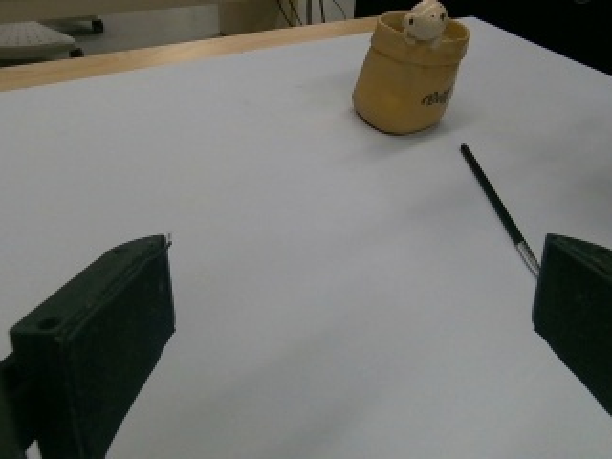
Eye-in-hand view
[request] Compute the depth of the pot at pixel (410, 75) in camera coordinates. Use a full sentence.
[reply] The camera sees the pot at pixel (410, 75) at a depth of 31.3 centimetres.
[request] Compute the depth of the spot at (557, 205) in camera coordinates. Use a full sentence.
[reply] The picture puts the spot at (557, 205) at a depth of 30.1 centimetres.
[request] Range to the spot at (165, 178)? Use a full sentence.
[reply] Relative to the camera, the spot at (165, 178) sits at a depth of 27.8 centimetres.
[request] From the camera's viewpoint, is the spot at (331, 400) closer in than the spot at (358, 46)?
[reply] Yes
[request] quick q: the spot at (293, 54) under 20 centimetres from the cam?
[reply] No
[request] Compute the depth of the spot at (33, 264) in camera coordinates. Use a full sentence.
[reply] The depth of the spot at (33, 264) is 21.7 centimetres.
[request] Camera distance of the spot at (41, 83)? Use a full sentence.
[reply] Measured from the camera, the spot at (41, 83) is 38.9 centimetres away.
